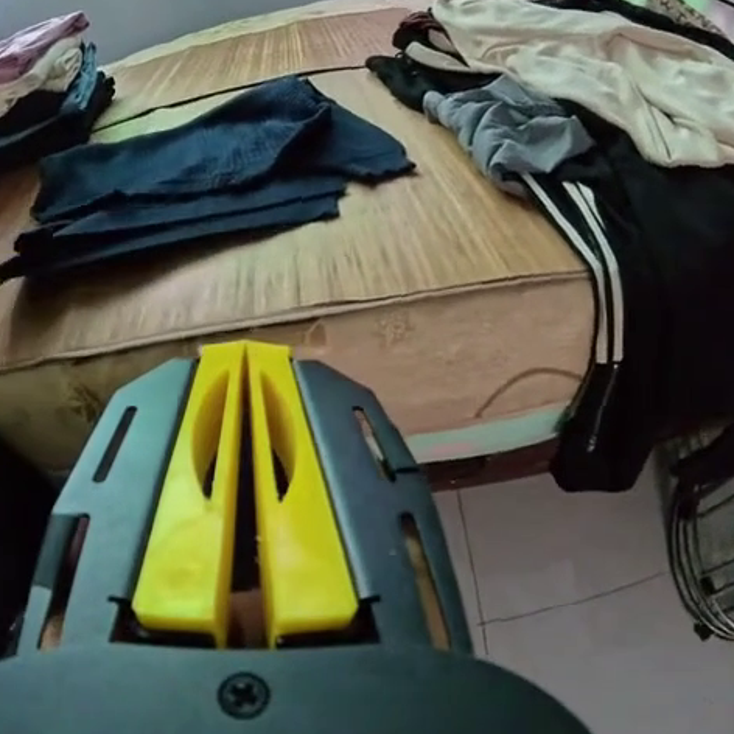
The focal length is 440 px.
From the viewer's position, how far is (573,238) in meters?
0.387

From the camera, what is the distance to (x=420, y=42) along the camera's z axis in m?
0.616

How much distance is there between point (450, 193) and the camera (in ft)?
1.484

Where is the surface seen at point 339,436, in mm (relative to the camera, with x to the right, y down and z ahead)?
(-5, 14, 90)

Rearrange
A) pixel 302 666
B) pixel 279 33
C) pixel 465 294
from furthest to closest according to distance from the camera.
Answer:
pixel 279 33
pixel 465 294
pixel 302 666

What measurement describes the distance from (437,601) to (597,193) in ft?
1.497

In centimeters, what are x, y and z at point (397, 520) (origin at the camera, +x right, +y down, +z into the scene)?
(0.6, 2.7, 7.6)

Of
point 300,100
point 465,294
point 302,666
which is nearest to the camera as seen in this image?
point 302,666

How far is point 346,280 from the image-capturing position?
0.379 metres

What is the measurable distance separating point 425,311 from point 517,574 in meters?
0.556

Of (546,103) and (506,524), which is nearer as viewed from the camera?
(546,103)

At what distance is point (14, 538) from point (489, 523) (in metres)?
0.723

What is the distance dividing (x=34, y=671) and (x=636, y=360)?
0.447 meters

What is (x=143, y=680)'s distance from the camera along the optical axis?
0.133ft

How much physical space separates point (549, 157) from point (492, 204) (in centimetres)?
10.4

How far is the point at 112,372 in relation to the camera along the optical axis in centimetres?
35.1

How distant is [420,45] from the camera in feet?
2.005

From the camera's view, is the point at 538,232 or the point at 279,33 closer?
the point at 538,232

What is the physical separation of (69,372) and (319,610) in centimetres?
39.6

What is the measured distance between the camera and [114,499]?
0.066 metres

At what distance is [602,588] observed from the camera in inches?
26.20

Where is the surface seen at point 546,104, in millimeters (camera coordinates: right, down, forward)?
(239, -316, 475)

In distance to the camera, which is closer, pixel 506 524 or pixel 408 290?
pixel 408 290
